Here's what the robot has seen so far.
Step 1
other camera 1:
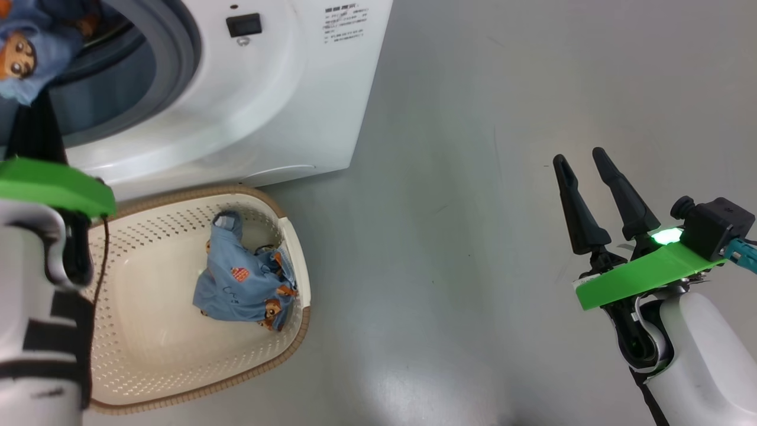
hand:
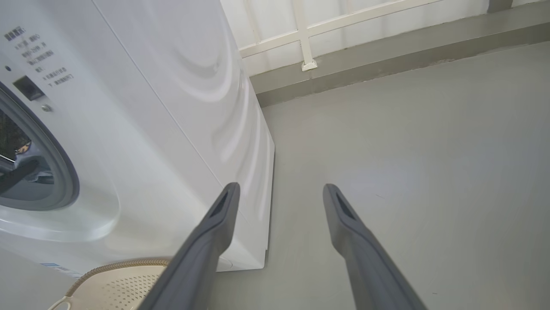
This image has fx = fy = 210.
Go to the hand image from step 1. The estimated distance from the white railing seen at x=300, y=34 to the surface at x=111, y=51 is 70.8 cm.
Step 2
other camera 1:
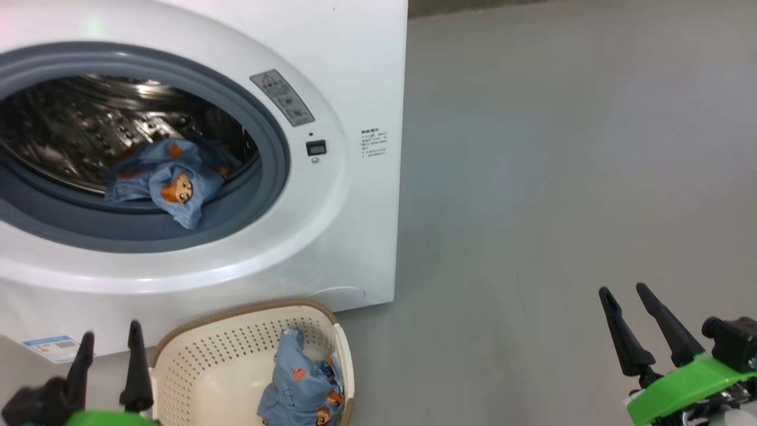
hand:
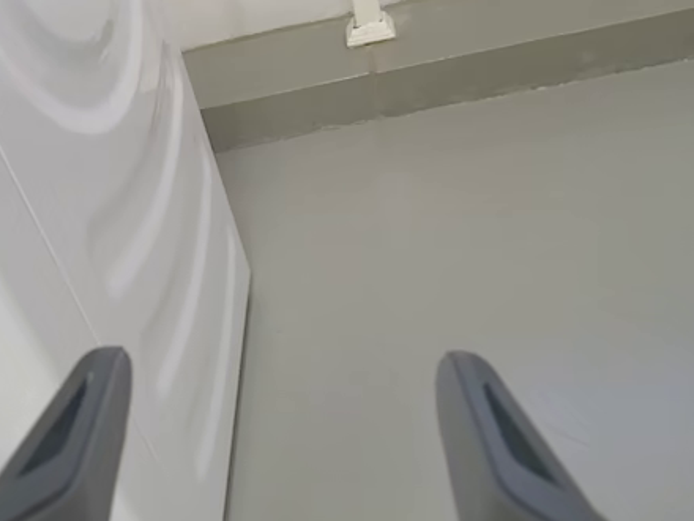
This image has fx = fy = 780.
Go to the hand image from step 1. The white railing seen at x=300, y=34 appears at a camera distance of 74.2 cm.
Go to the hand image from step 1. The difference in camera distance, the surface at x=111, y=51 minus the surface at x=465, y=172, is -24.5 cm.
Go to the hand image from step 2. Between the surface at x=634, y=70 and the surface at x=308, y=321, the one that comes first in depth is the surface at x=308, y=321.
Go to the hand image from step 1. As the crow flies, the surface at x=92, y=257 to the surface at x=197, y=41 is 40.8 cm.
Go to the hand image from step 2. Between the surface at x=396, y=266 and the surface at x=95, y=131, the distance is 36.6 cm.
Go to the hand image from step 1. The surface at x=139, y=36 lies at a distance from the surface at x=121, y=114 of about 7.8 cm.
